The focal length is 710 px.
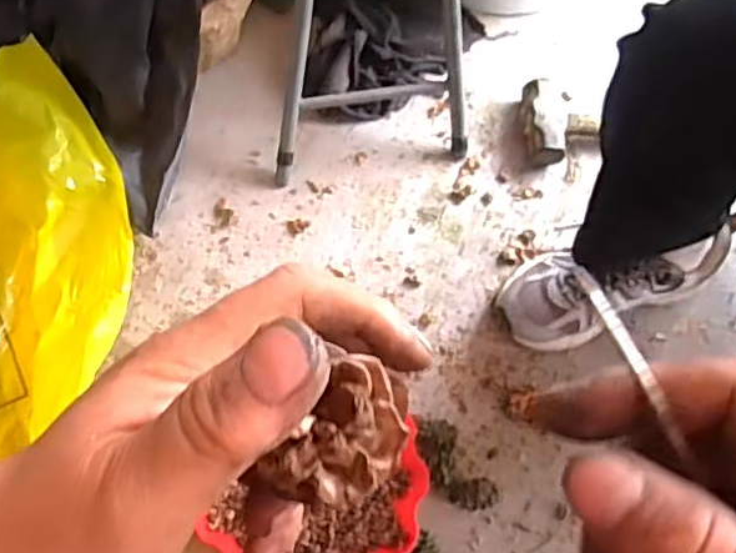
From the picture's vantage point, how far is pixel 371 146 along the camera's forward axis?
94.0 centimetres

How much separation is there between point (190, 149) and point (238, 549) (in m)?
0.481

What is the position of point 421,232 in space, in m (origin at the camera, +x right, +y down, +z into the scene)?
(0.056, -0.055, 0.904)

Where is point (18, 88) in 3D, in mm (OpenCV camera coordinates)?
(-415, -224, 776)

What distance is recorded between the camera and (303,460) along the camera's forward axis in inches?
7.44

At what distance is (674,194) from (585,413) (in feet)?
1.614

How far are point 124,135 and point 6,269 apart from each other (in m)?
0.213

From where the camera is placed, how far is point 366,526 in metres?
0.732

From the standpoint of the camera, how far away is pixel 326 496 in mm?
192

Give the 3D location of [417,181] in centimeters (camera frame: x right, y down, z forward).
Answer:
(5.3, -12.2, 93.1)

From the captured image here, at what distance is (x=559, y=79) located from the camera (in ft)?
3.370

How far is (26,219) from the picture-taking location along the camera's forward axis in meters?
0.762

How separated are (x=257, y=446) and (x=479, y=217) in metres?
0.788

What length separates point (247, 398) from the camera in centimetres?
15.9

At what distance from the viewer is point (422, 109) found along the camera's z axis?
973mm

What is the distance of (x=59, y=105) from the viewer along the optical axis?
77.9 cm

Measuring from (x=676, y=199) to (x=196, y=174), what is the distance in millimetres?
522
